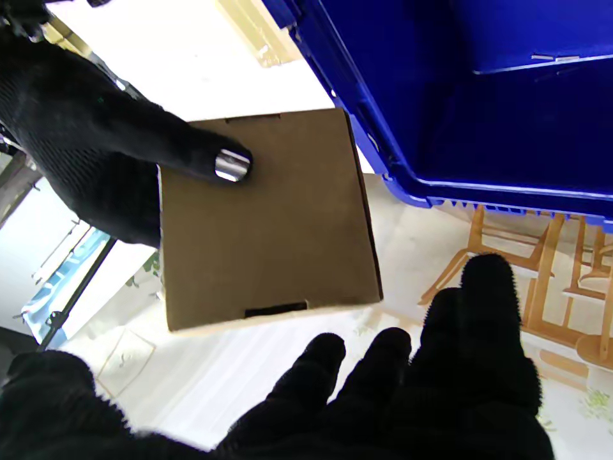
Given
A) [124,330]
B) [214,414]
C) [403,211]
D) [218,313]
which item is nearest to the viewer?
[218,313]

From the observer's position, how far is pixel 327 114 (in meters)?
0.185

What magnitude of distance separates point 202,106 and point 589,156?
677mm

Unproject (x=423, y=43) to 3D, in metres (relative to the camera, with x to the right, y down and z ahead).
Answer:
(0.097, -0.153, 0.288)

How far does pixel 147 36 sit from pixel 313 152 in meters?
0.578

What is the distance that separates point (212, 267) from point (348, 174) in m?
0.081

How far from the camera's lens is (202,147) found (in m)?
0.162

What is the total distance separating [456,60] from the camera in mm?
324

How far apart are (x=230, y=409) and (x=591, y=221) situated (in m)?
0.595

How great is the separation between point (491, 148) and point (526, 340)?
391 mm

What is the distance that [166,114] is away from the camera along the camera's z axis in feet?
0.537

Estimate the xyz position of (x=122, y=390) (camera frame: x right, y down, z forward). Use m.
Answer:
(-0.373, 0.327, 0.715)

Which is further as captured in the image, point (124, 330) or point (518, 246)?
point (124, 330)

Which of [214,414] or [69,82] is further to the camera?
[214,414]

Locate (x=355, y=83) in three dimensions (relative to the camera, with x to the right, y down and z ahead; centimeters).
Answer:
(3.6, -10.4, 25.2)

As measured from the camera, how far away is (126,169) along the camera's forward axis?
0.192 meters

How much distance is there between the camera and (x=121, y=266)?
3.133 feet

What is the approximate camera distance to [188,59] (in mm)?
608

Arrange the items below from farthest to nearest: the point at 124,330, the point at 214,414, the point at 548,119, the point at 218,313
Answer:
the point at 124,330 → the point at 214,414 → the point at 548,119 → the point at 218,313

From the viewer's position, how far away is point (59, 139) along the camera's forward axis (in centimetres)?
16.7

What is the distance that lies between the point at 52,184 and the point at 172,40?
0.495 m

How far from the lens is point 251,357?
0.666m

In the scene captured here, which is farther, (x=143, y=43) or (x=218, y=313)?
(x=143, y=43)
